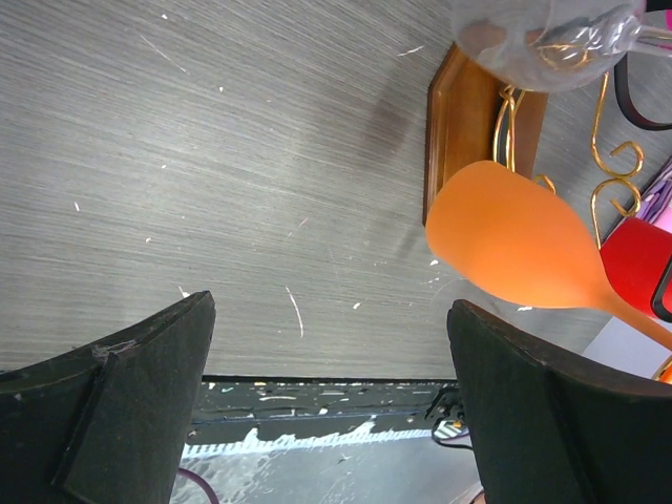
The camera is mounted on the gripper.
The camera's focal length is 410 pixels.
What's the depth of point 116,125 in this frame? Answer: The camera is 28.5 cm from point 116,125.
How far does point 23,111 sit from point 373,390? Answer: I get 49.9 cm.
I'm wondering how far point 369,16 is from point 151,312. Answer: They're about 31.2 cm apart.
Estimate how far from the lens point 373,390 is. Answer: It's about 58.3 cm away.
Compute the depth of point 151,312 in camera coordinates. Answer: The depth is 37.6 cm.
distance camera point 23,111 Answer: Point 23,111 sits about 26.0 cm away.
What is the distance between the camera and point 437,476? Answer: 84.1 cm or so.
